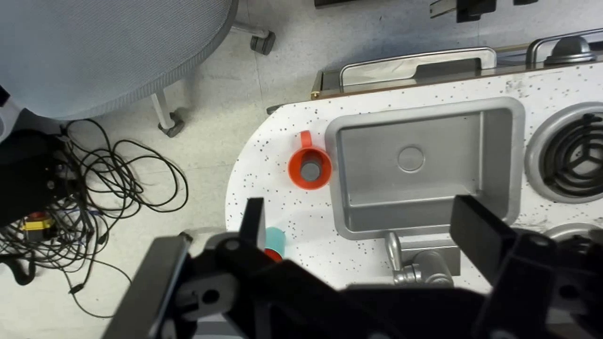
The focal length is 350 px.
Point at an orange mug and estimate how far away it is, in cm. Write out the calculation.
Pixel: (311, 167)
Edges: (293, 154), (331, 170)
Apparent size = √((331 − 293)² + (170 − 154)²) = 41 px
Actual size ≈ 5.2 cm
Depth = focal length × actual size ÷ apparent size = 350 × 5.2 ÷ 41 = 44.4 cm
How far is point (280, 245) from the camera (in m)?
0.485
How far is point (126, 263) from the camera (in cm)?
124.8
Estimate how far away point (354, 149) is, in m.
0.531
